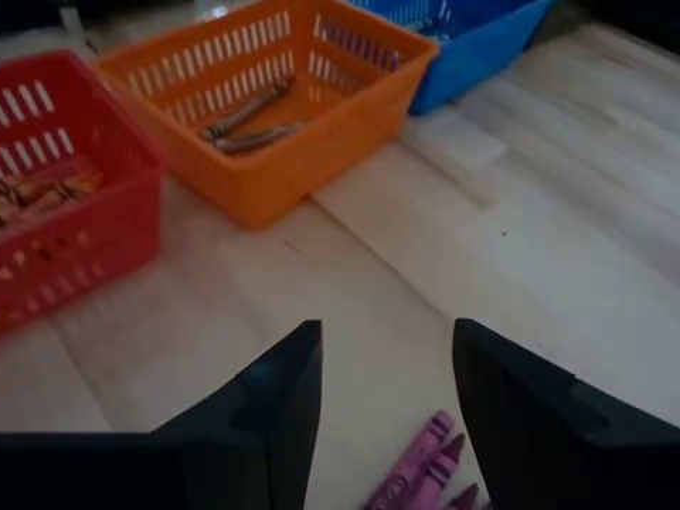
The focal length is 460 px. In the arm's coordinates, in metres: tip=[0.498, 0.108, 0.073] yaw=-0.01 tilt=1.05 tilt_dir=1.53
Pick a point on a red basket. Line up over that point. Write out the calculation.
Red basket: pixel (21, 118)
Going straight down, the gripper lands at: (362, 445)
Gap right in the image ~ -0.170 m
Gap up in the image ~ 0.139 m
Image right, in the arm's axes = (cos(yaw), sin(yaw)) = (cos(-0.01), sin(-0.01)) = (1.000, -0.010)
Image up, in the arm's axes = (-sin(yaw), cos(yaw)) = (0.010, 1.000)
Move = gap right * image right + gap up * image up = -0.170 * (1.000, -0.010) + 0.139 * (0.010, 1.000) = (-0.169, 0.141) m
Target = tip + move = (0.498, 0.108) + (-0.169, 0.141) = (0.329, 0.249) m
Length of the move = sqrt((-0.169)**2 + 0.141**2) = 0.220 m
Already lined up (within 0.02 m)? 0.220 >= 0.02, so no
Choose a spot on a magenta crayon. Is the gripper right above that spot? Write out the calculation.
Magenta crayon: pixel (395, 488)
Going straight down, the gripper lands at: (362, 445)
Gap right in the image ~ 0.012 m
Gap up in the image ~ -0.016 m
Image right, in the arm's axes = (cos(yaw), sin(yaw)) = (cos(-0.01), sin(-0.01)) = (1.000, -0.010)
Image up, in the arm's axes = (-sin(yaw), cos(yaw)) = (0.010, 1.000)
Move = gap right * image right + gap up * image up = 0.012 * (1.000, -0.010) + (-0.016) * (0.010, 1.000) = (0.012, -0.016) m
Target = tip + move = (0.498, 0.108) + (0.012, -0.016) = (0.510, 0.092) m
Length of the move = sqrt(0.012**2 + (-0.016)**2) = 0.02000 m
Lined up (within 0.02 m)? 0.02000 >= 0.02, so no
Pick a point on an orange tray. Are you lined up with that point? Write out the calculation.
Orange tray: pixel (186, 75)
Going straight down, the gripper lands at: (362, 445)
Gap right in the image ~ -0.100 m
Gap up in the image ~ 0.186 m
Image right, in the arm's axes = (cos(yaw), sin(yaw)) = (cos(-0.01), sin(-0.01)) = (1.000, -0.010)
Image up, in the arm's axes = (-sin(yaw), cos(yaw)) = (0.010, 1.000)
Move = gap right * image right + gap up * image up = -0.100 * (1.000, -0.010) + 0.186 * (0.010, 1.000) = (-0.098, 0.187) m
Target = tip + move = (0.498, 0.108) + (-0.098, 0.187) = (0.400, 0.295) m
Length of the move = sqrt((-0.098)**2 + 0.187**2) = 0.211 m
Lined up (within 0.02 m)? 0.211 >= 0.02, so no
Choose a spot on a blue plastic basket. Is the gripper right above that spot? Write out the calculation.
Blue plastic basket: pixel (500, 27)
Going straight down, the gripper lands at: (362, 445)
Gap right in the image ~ 0.091 m
Gap up in the image ~ 0.251 m
Image right, in the arm's axes = (cos(yaw), sin(yaw)) = (cos(-0.01), sin(-0.01)) = (1.000, -0.010)
Image up, in the arm's axes = (-sin(yaw), cos(yaw)) = (0.010, 1.000)
Move = gap right * image right + gap up * image up = 0.091 * (1.000, -0.010) + 0.251 * (0.010, 1.000) = (0.094, 0.250) m
Target = tip + move = (0.498, 0.108) + (0.094, 0.250) = (0.592, 0.358) m
Length of the move = sqrt(0.094**2 + 0.250**2) = 0.267 m
Lined up (within 0.02 m)? 0.267 >= 0.02, so no
